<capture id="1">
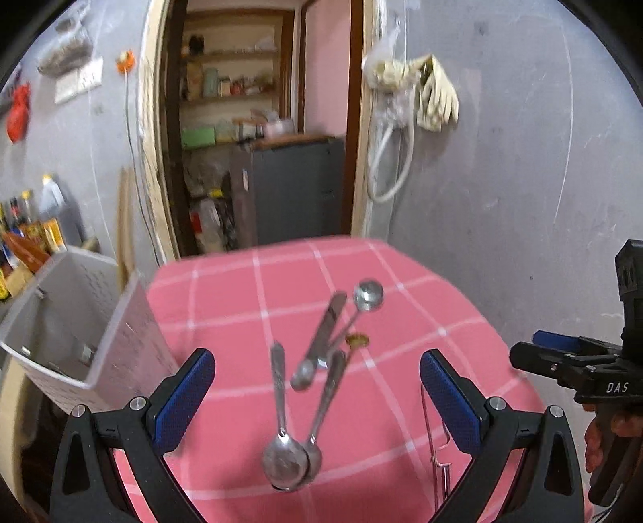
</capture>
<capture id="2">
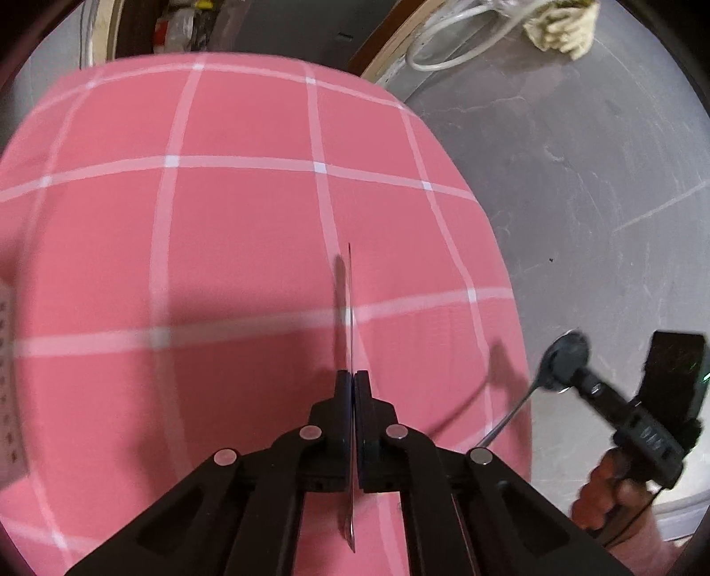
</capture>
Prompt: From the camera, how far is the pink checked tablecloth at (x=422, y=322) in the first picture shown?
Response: It's roughly 30.0 cm from the lens.

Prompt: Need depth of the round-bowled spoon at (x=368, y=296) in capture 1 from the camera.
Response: Its depth is about 33.3 cm.

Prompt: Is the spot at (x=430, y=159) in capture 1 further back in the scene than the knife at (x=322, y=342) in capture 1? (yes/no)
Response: yes

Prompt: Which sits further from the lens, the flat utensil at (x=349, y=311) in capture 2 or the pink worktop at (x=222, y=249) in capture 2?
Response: The flat utensil is further away.

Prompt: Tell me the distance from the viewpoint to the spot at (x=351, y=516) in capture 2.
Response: That's 11.7 cm.

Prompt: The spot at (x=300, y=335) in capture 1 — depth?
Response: I'd say 29.6 cm.

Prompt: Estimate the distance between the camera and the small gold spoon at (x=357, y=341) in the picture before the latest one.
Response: 28.8 cm, roughly.

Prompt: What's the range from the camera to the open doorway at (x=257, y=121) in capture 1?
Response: About 117.8 cm.

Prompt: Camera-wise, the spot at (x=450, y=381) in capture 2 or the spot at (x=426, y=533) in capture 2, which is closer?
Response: That would be the spot at (x=426, y=533) in capture 2.

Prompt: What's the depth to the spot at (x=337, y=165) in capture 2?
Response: 18.4 cm from the camera.

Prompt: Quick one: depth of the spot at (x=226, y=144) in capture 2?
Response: The depth is 14.3 cm.

